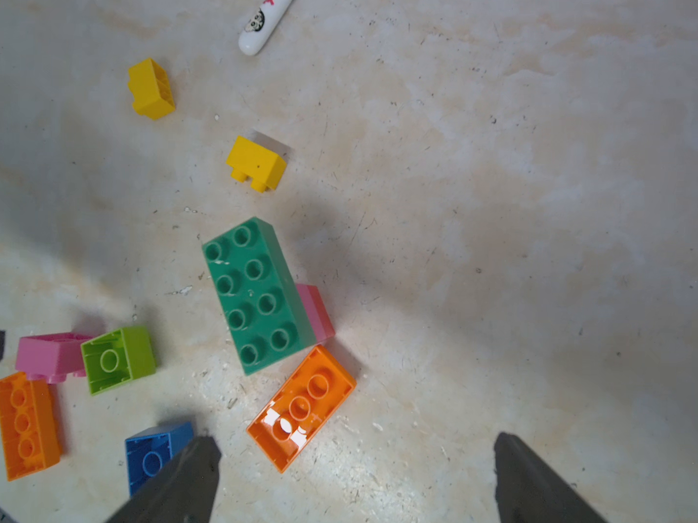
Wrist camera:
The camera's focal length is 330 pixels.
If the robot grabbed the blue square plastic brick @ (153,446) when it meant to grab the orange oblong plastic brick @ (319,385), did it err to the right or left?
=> left
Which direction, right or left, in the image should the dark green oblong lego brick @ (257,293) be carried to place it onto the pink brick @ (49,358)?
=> left
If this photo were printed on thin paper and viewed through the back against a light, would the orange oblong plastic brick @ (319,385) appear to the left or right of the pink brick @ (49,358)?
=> left
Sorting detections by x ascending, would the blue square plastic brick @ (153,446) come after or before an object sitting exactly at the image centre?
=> before
